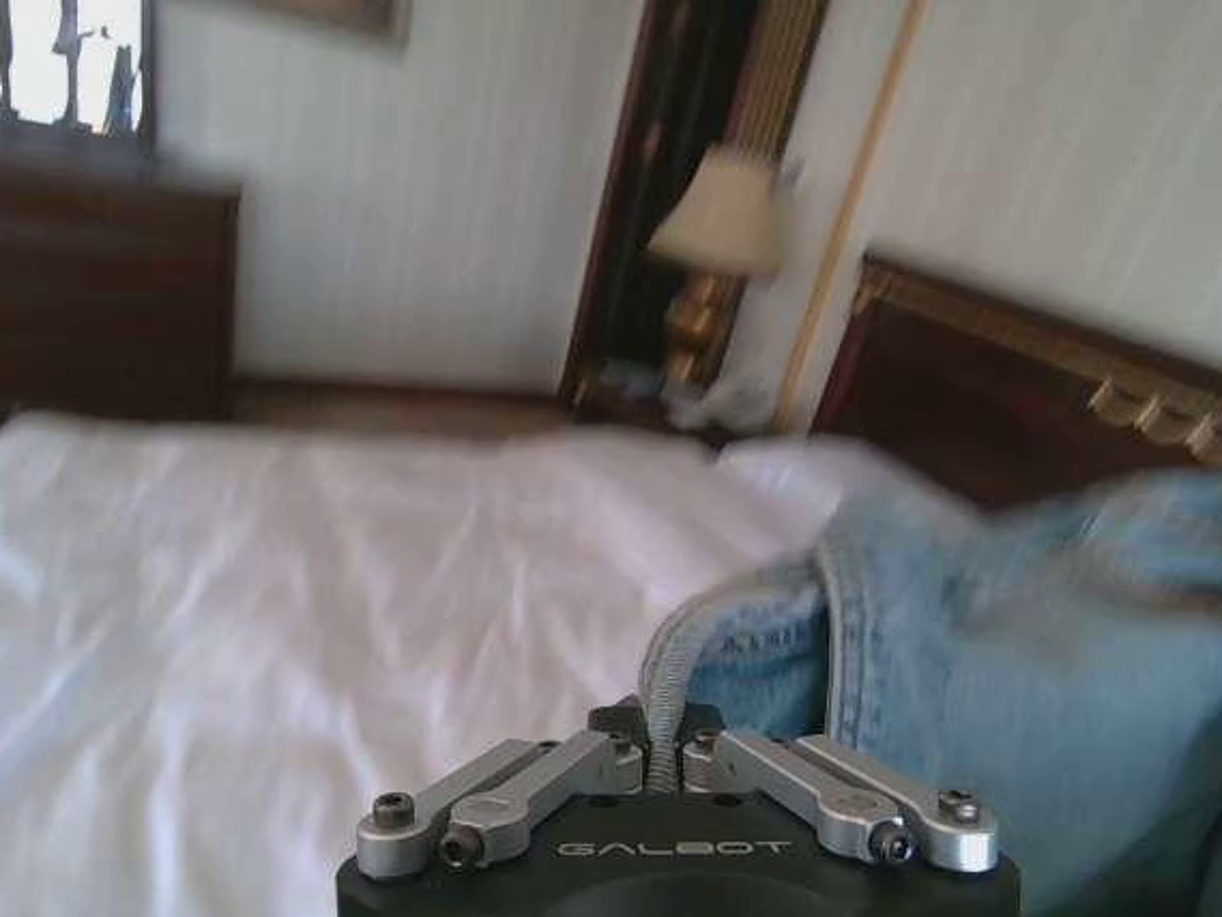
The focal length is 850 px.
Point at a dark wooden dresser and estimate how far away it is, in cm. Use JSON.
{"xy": [71, 273], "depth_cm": 269.0}
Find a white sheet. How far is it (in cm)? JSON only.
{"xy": [196, 638], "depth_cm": 109.8}
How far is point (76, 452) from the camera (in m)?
1.444
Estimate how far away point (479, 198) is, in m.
3.716
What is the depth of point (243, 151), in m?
3.212
